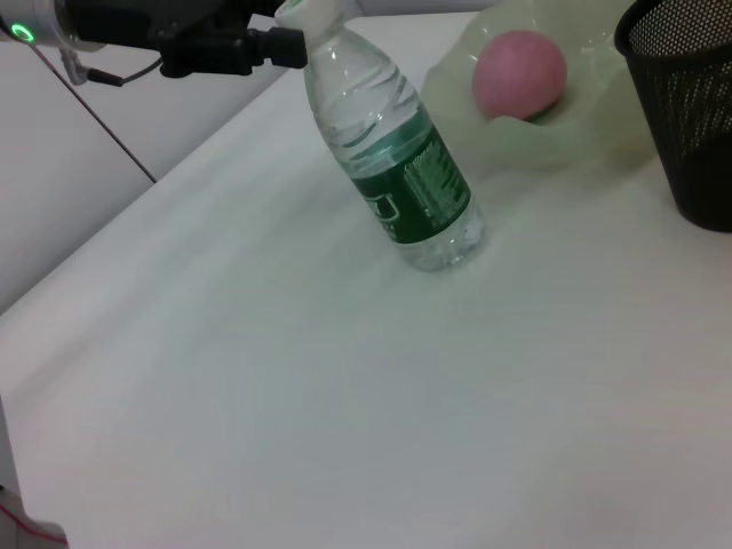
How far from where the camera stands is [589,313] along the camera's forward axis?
1.158 feet

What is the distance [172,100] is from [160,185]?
110 mm

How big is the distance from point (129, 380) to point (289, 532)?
9.76 inches

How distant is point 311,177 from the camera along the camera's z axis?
2.099ft

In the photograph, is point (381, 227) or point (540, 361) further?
point (381, 227)

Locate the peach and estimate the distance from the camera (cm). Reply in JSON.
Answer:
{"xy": [522, 77], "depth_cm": 45.9}

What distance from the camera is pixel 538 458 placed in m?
0.309

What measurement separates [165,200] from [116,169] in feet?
0.327

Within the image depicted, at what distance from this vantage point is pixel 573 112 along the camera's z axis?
484 millimetres

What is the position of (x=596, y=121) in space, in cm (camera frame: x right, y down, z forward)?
(12.6, -8.7, 39.4)

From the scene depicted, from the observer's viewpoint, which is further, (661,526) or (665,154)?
(665,154)

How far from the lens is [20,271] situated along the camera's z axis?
81.8cm

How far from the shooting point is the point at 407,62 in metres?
0.722

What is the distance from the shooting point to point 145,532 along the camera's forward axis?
40.8 centimetres

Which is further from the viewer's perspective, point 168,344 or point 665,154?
point 168,344

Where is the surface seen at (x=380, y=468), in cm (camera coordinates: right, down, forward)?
(0.3, 9.7, 35.1)

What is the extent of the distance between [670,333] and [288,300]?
0.901ft

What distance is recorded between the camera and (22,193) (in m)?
0.796
